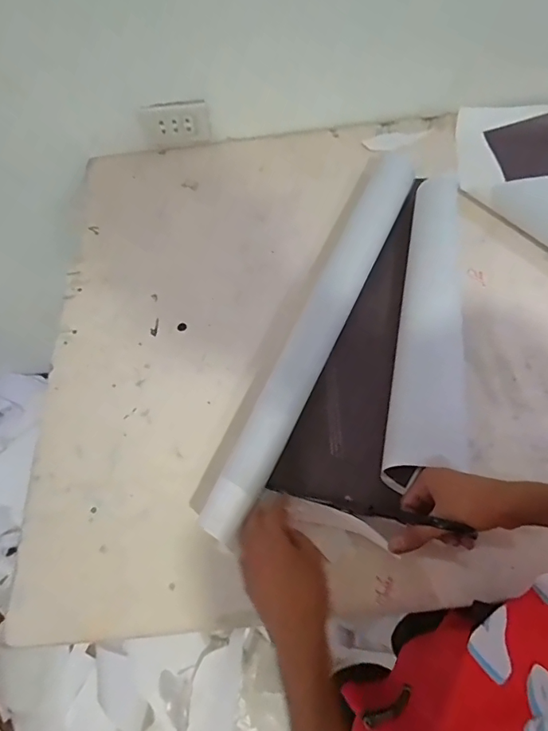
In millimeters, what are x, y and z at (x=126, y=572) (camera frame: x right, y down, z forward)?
(-166, 232, 518)

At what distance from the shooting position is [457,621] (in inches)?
17.98

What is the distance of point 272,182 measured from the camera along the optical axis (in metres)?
0.80

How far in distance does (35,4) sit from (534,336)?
99.0cm

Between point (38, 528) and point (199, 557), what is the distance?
7.77 inches

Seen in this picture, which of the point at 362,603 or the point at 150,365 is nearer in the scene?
the point at 362,603

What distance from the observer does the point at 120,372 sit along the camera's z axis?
63.8 cm

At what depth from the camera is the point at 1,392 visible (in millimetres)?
1494

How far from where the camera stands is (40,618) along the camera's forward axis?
497 millimetres

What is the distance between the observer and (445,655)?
425 mm

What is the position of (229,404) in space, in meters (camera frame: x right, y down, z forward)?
(-0.057, 0.051, 0.600)

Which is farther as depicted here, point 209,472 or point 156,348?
point 156,348

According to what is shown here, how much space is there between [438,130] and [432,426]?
0.56m

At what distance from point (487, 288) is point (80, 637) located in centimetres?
67.2

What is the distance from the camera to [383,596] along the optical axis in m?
0.48

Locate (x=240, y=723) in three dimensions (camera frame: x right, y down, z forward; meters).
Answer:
(-0.074, 0.780, 1.007)

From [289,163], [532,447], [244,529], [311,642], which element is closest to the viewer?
[311,642]

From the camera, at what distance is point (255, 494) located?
0.49 meters

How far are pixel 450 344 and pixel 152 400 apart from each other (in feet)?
1.30

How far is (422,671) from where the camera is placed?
466 mm

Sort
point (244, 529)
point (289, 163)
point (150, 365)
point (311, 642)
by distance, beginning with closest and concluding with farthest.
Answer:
point (311, 642) → point (244, 529) → point (150, 365) → point (289, 163)

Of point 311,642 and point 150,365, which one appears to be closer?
point 311,642

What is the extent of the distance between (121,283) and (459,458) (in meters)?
0.54
